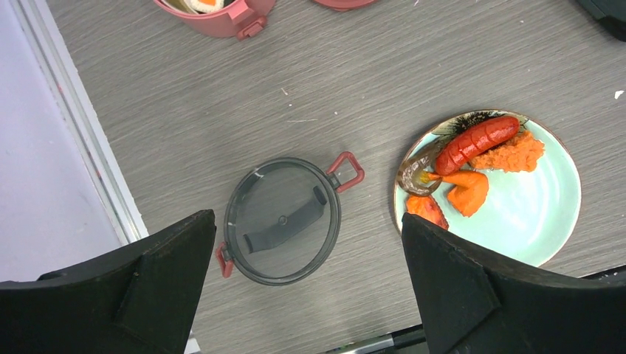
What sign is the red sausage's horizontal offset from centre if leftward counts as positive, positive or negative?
negative
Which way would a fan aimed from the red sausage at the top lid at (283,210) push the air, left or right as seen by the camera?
left
